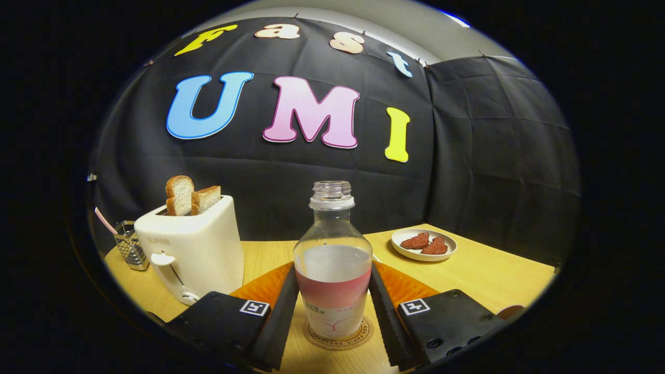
Quick check: how far is the spot at (408, 74) from the spot at (306, 225) in mm? Digits only.
=> 1183
What's the spatial distance between the spot at (367, 198) and the spot at (344, 87) in mm? Digits only.
=> 539
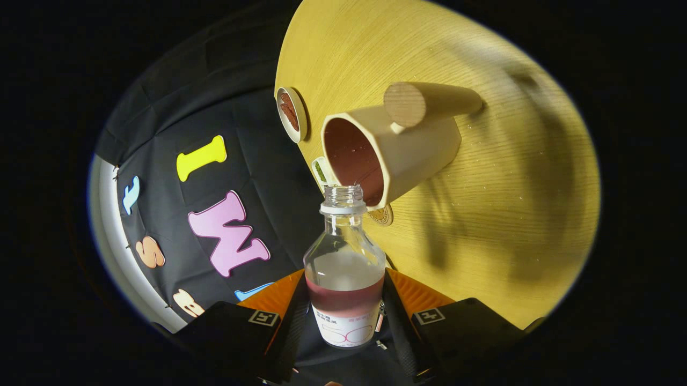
Quick check: how far is the round wooden handle seen at (424, 102) from the small round coaster seen at (382, 216) in mm? Digits only.
=> 307
What's the spatial distance between the bottle seen at (346, 268) and the spot at (257, 277) in mm? Digits only.
=> 712
